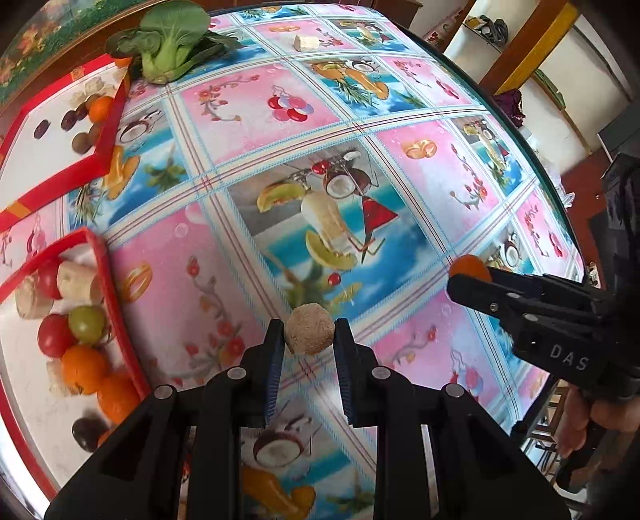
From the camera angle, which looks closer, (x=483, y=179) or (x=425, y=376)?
(x=425, y=376)

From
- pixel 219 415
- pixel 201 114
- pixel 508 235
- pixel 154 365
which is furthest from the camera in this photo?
pixel 508 235

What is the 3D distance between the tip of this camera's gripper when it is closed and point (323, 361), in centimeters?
3.6

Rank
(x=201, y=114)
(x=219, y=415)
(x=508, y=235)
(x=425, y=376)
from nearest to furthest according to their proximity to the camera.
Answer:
(x=219, y=415) < (x=425, y=376) < (x=201, y=114) < (x=508, y=235)

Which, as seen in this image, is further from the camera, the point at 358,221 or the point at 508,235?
the point at 508,235

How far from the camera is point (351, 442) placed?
0.446ft

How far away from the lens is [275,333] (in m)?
0.105

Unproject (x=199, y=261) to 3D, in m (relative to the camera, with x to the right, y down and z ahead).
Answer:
(-0.072, -0.001, 0.154)

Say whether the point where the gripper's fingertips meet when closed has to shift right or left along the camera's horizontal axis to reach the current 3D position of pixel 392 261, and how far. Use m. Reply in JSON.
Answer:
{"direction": "right", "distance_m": 0.063}

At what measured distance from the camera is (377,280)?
0.559ft

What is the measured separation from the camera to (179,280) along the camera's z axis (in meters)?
0.148

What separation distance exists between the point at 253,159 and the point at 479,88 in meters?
0.478

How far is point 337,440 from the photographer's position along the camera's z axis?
13.5 centimetres

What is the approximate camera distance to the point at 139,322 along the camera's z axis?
13.6cm

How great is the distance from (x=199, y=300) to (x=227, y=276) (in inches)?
0.95

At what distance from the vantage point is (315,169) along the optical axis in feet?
0.607

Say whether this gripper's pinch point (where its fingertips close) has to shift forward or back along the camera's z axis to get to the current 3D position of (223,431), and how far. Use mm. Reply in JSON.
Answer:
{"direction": "back", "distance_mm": 79}

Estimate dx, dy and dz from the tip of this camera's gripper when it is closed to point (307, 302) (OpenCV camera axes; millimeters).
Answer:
(0, -9, 28)

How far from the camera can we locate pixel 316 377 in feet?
0.481

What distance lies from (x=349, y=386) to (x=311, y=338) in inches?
1.29

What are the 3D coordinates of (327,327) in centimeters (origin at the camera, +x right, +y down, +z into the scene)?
(0.9, 2.9, 10.7)

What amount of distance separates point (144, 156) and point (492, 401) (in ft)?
1.267

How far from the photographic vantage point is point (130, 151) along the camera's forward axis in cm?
16.6

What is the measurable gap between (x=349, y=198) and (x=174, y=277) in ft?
0.460

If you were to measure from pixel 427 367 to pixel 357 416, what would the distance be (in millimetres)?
123

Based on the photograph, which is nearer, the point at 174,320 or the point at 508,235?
the point at 174,320

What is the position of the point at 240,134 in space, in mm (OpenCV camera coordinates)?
(-58, -109, 185)
